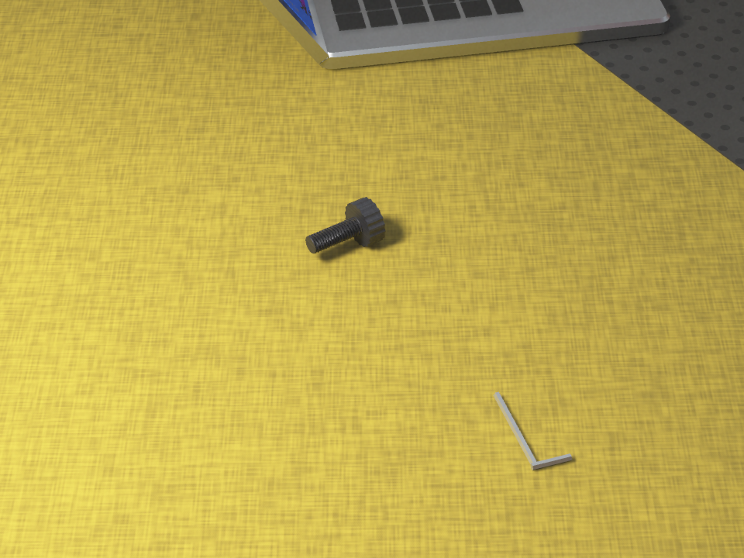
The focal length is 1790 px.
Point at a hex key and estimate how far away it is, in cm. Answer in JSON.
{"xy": [524, 442], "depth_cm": 80.6}
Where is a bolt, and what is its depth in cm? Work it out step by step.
Location: (354, 226)
Edge pixels: (307, 246), (380, 215)
Span in the image = √((380 - 307)² + (246 - 215)²) = 79 px
True span ≈ 4.1 cm
Distance = focal length · true span / span in the image = 1790 · 4.1 / 79 = 92.9 cm
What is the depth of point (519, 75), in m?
1.036
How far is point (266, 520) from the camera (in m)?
0.777
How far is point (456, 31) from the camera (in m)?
1.049
